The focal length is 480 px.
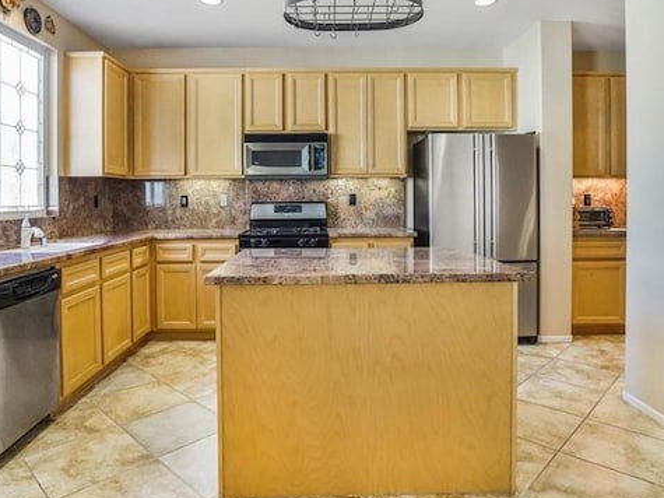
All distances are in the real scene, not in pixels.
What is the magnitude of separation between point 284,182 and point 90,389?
2442mm

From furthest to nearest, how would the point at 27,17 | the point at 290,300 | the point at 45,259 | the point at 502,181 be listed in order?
the point at 502,181 → the point at 27,17 → the point at 45,259 → the point at 290,300

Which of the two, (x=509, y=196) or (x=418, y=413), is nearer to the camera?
(x=418, y=413)

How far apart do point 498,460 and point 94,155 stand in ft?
11.4

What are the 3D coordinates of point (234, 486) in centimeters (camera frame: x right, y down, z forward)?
(-39, 95, 194)

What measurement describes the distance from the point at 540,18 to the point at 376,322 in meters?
3.28

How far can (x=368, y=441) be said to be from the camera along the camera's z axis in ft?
6.41

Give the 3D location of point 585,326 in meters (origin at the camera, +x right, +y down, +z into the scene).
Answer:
(2.24, 0.68, 4.27)

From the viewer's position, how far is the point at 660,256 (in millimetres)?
2525

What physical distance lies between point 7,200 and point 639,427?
402 cm

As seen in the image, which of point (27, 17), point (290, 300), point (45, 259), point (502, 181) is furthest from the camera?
point (502, 181)

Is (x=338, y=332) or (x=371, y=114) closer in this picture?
(x=338, y=332)

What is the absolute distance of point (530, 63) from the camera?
4061mm

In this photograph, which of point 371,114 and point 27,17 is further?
point 371,114

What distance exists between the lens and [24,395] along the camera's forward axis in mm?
2339

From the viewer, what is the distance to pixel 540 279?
13.3 feet

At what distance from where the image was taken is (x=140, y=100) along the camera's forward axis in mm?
4241

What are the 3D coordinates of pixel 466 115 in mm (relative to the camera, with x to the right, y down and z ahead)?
(1231, -1227, 4340)

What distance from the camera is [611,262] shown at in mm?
4180

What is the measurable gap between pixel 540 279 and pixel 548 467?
2.16 metres

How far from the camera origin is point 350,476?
1.96 metres

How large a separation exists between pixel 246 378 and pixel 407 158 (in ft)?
10.1

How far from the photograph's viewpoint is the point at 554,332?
4.08 meters
